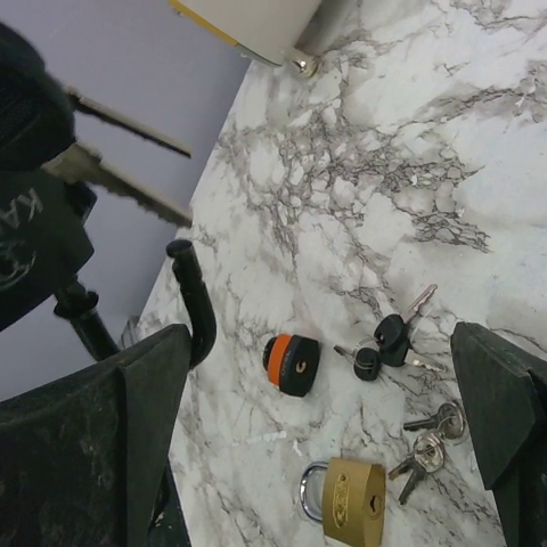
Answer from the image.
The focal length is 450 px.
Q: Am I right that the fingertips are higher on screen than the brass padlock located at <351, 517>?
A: yes
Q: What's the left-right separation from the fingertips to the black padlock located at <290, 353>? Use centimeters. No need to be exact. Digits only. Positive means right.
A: -3
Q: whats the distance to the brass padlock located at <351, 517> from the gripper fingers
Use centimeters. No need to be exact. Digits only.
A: 17
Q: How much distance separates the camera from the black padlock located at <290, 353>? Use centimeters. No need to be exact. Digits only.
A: 35
